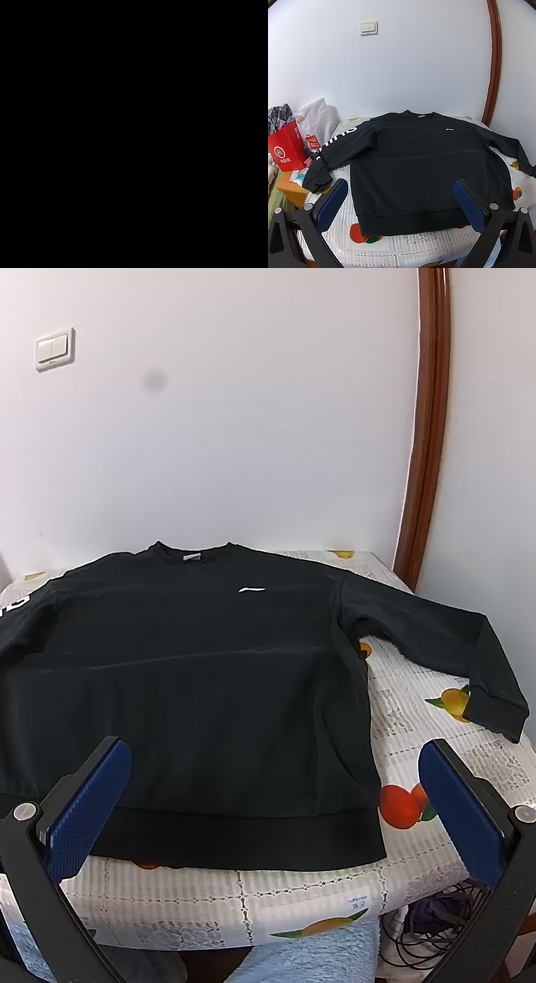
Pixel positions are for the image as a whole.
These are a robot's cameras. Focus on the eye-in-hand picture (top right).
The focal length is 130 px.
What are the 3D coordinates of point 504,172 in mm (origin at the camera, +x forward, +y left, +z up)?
(294, -329, -114)

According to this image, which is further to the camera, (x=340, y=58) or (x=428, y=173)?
(x=340, y=58)

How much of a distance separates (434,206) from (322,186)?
307 mm

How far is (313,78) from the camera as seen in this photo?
537 millimetres

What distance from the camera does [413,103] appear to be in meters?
0.696

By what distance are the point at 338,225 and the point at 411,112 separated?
24.82 inches

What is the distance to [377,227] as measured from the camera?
8.22 inches

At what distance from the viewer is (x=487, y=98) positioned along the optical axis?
0.696 metres

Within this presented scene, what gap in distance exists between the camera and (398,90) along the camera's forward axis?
653mm

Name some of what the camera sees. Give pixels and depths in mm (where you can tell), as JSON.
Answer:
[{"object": "red paper bag", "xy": [287, 148]}, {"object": "white plastic bag", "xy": [317, 122], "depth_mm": 554}, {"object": "black sweatshirt", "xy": [424, 164], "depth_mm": 364}]

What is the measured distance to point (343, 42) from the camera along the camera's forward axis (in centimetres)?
47.5

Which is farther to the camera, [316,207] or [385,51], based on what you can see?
[385,51]

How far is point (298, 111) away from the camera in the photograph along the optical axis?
1.549ft

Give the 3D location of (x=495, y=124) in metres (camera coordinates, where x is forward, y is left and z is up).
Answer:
(0.717, -0.661, 0.082)

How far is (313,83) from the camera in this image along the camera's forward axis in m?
0.554

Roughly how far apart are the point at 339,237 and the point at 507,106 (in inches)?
40.01

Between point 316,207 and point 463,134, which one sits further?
point 463,134

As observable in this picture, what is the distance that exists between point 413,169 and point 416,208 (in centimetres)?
12.3
